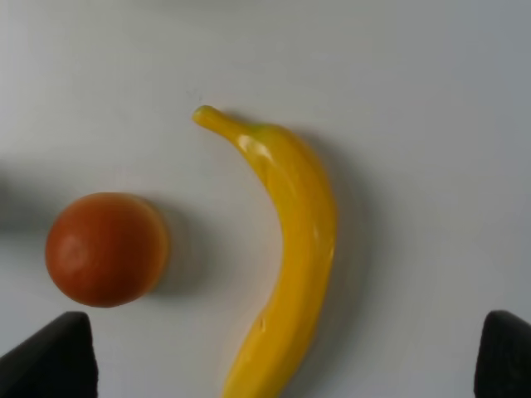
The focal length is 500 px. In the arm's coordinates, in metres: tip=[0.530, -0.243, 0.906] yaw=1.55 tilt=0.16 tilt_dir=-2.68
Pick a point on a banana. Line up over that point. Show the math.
Banana: pixel (290, 172)
Where the gripper would land: (292, 190)
Offset right in the picture ≈ -0.001 m
Offset up in the picture ≈ 0.010 m
Picture right, in the arm's axes = (cos(yaw), sin(yaw)) = (cos(1.55), sin(1.55)) = (0.021, 1.000)
Picture up, in the arm's axes = (-sin(yaw), cos(yaw)) = (-1.000, 0.021)
Move = offset right × picture right + offset up × picture up = -0.001 × (0.021, 1.000) + 0.010 × (-1.000, 0.021) = (-0.010, -0.001) m
Goal = tip + move = (0.530, -0.243) + (-0.010, -0.001) = (0.520, -0.244) m
Length of the move = √((-0.010)² + (-0.001)²) = 0.010 m
Lined up before moving (within 0.02 m)? 0.010 < 0.02, so yes
